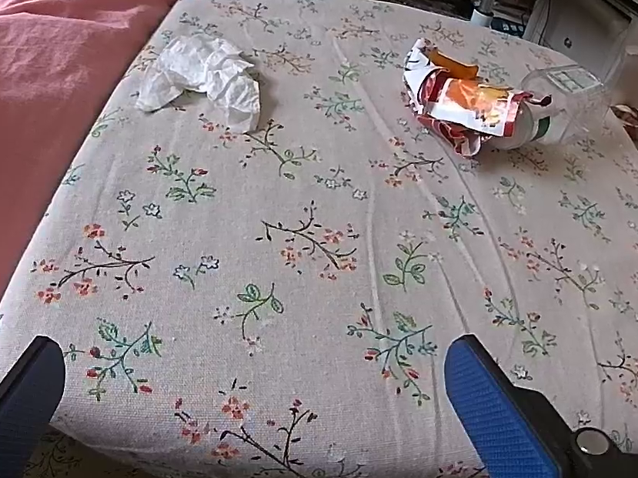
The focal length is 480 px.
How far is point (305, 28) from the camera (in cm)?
42.5
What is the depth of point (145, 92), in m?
0.31
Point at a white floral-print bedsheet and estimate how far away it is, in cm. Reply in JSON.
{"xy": [256, 303], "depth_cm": 21.5}
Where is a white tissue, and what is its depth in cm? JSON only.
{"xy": [197, 63], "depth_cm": 34.1}
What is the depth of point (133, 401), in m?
0.17
